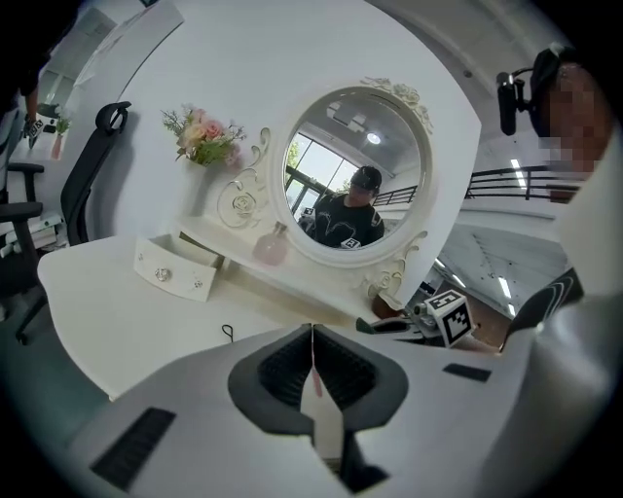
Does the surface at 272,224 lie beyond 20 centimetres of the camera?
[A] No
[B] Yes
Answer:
[B]
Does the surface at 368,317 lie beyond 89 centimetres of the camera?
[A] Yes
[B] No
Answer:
[B]
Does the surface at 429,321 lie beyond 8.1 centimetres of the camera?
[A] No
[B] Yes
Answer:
[B]
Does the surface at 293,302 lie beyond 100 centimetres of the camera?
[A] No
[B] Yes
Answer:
[A]
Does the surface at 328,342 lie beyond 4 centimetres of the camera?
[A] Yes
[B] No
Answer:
[A]
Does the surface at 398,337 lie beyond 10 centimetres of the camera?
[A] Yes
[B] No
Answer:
[A]
